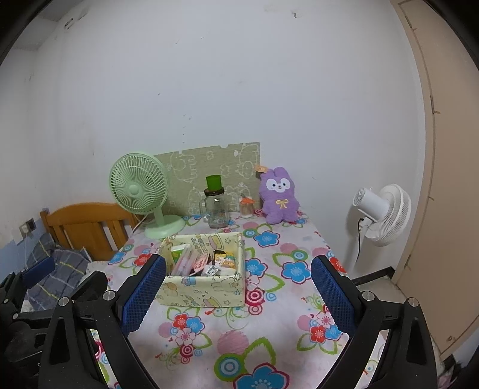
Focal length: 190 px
Q: Trading the positions of the white floor fan near (386,211) and the purple plush rabbit, which of them, the white floor fan near (386,211) or the purple plush rabbit, moves to the left?
A: the white floor fan
Q: Which side should I shove the green desk fan near (138,182) from, right or left, so it slides out of the frame across the more distant side edge?
A: left
Q: Consider two statements: the green desk fan near (138,182) is to the right of the purple plush rabbit, and the green desk fan near (138,182) is to the left of the purple plush rabbit. Which statement holds, the first claim or the second claim?
A: the second claim
